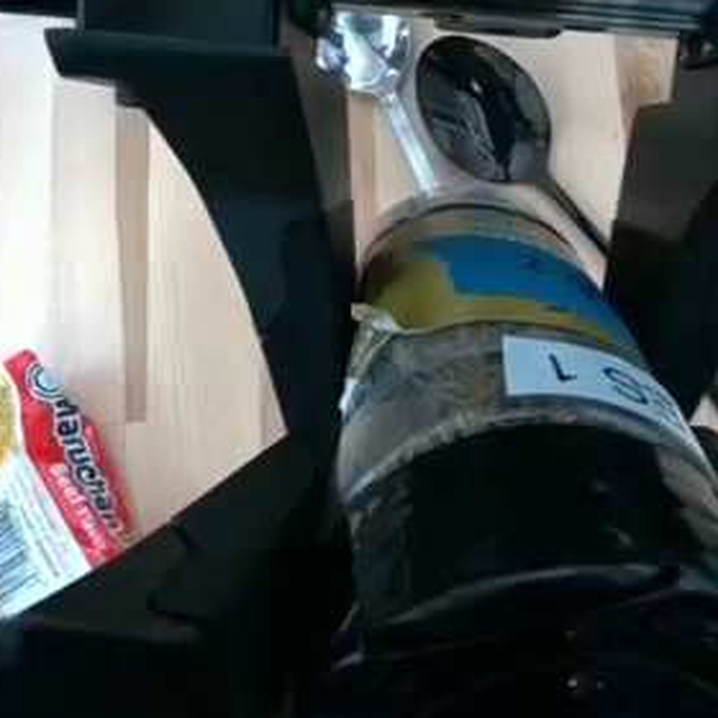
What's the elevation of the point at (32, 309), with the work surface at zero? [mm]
0
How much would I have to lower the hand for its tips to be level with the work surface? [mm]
162
